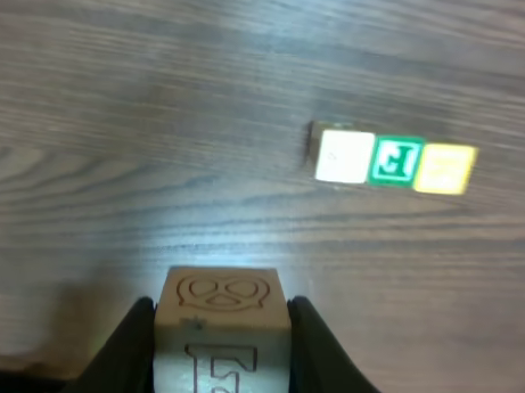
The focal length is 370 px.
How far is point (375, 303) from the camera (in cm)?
28.8
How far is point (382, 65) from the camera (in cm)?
22.5
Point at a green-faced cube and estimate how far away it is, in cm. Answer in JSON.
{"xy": [395, 163], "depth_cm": 21.6}
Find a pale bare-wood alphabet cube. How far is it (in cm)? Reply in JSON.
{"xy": [221, 324], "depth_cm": 8.0}
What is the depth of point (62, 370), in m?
0.314
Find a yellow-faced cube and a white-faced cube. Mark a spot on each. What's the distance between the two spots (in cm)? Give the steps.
Yellow-faced cube: at (444, 169), depth ≈ 21.8 cm
White-faced cube: at (345, 157), depth ≈ 21.5 cm
Offset across the image ≈ 6.0 cm
Depth offset = 21.8 − 21.5 = 0.3 cm
Straight-line distance = √(offset across the image² + depth offset²) = √(6.0² + 0.3²) = 6.0 cm
